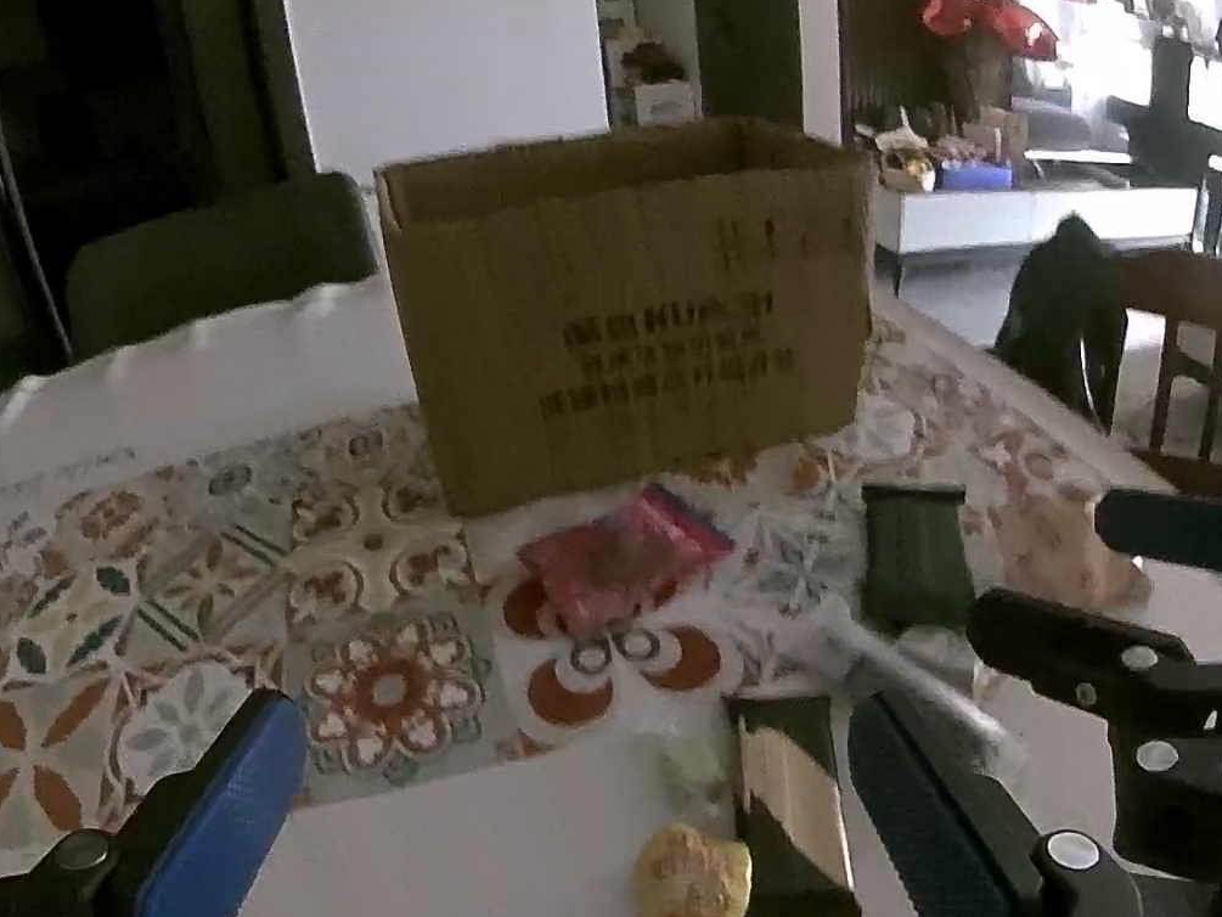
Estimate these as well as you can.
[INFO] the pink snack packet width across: 4 cm
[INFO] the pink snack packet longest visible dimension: 8 cm
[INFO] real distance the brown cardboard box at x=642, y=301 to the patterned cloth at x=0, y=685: 38 cm
